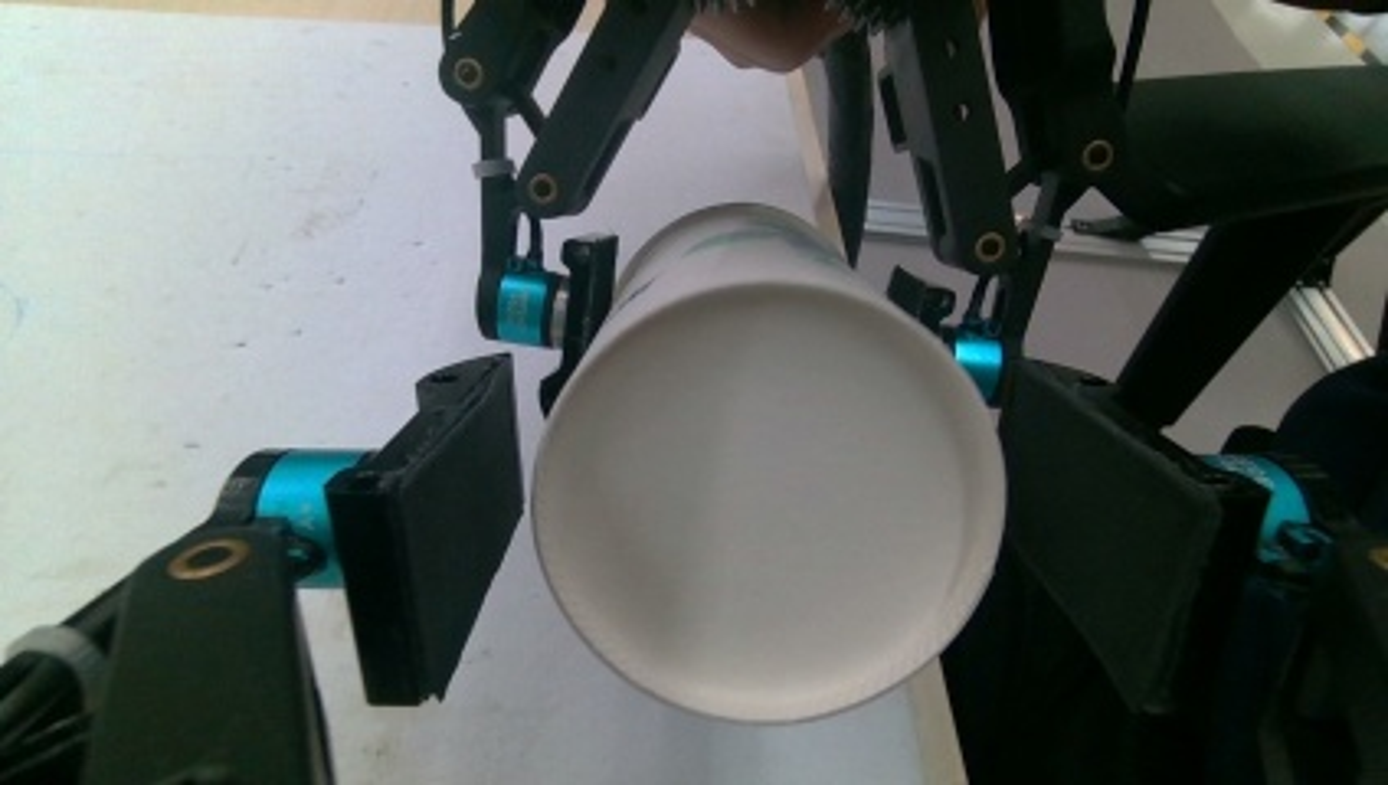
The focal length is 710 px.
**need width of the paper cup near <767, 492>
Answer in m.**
Maybe 0.050 metres.

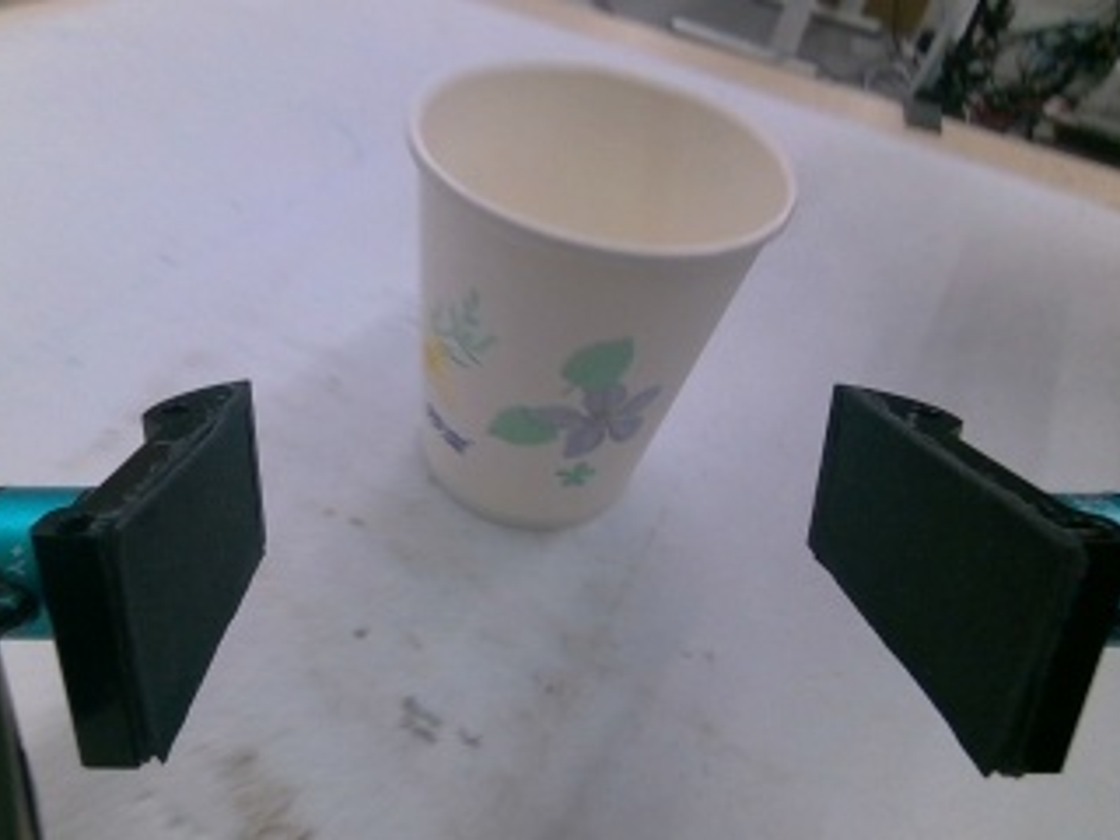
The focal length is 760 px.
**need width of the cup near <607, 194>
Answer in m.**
Maybe 0.057 metres.

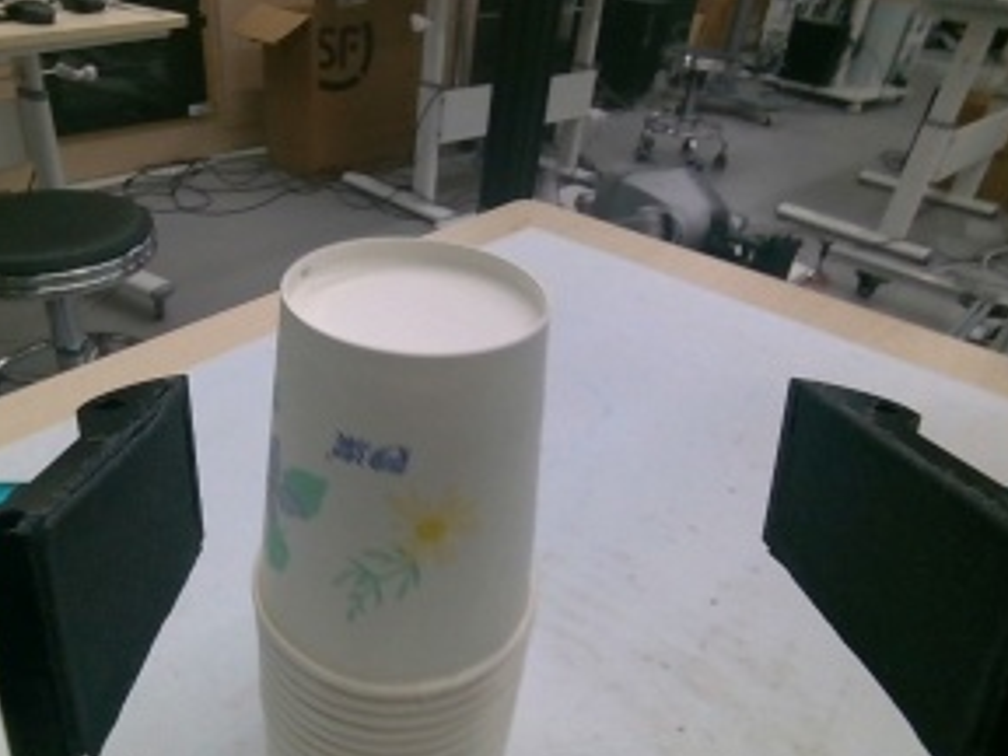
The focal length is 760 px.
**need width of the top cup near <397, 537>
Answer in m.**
Maybe 0.054 metres.

